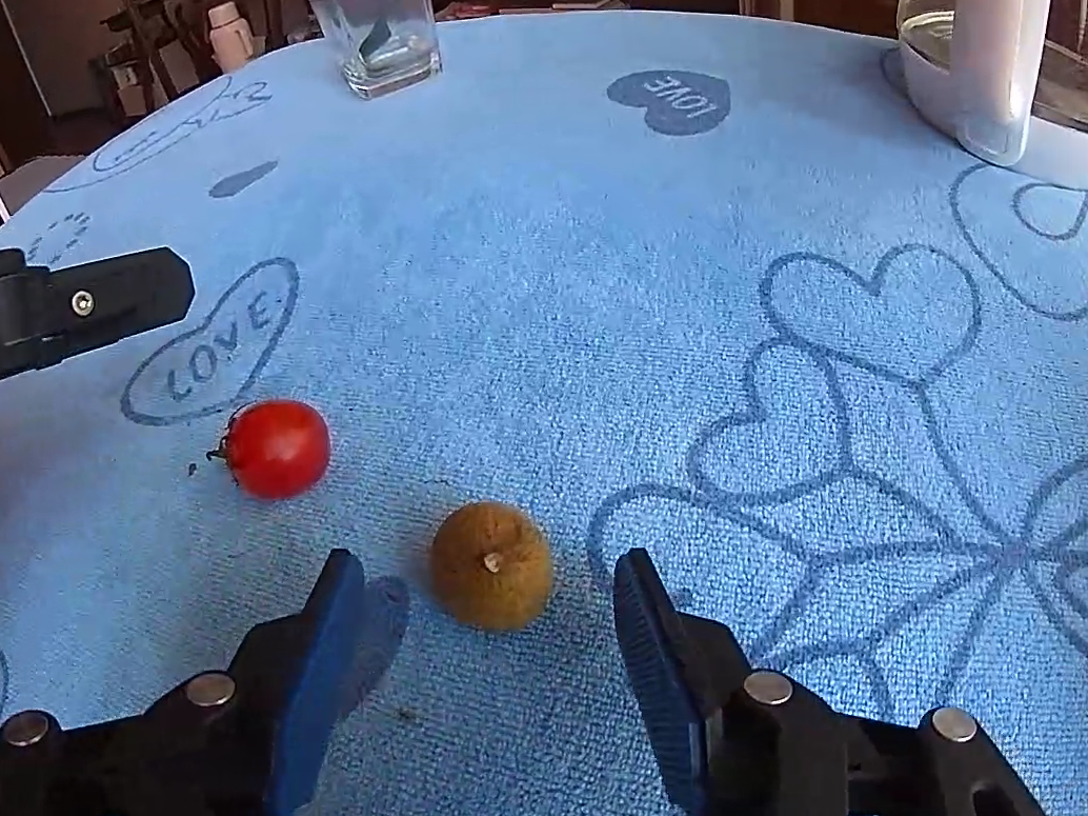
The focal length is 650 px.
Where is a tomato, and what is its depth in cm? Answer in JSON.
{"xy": [277, 448], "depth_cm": 15.4}
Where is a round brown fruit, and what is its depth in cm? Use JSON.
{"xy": [492, 571], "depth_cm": 12.1}
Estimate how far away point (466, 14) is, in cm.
182.7
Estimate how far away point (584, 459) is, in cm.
15.7
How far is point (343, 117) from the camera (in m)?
0.334
